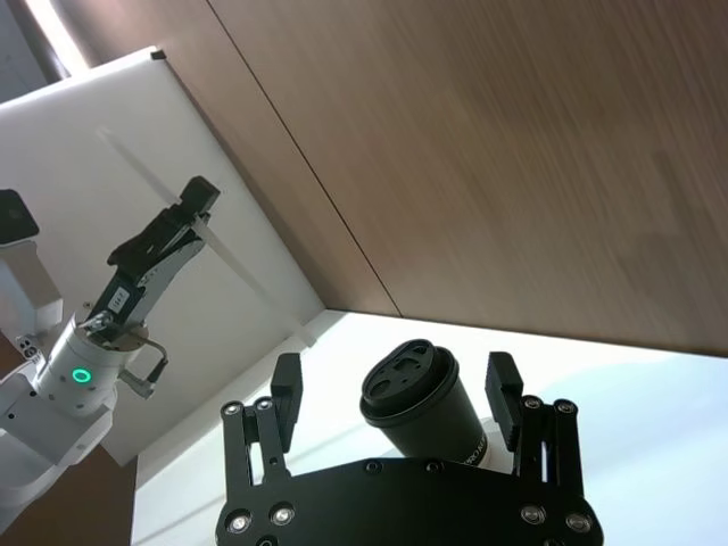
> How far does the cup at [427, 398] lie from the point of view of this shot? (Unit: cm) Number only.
33.6
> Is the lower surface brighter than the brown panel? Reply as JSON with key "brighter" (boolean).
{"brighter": true}
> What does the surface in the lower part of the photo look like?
Bright white and smooth
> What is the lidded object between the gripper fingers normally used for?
Holding hot drinks
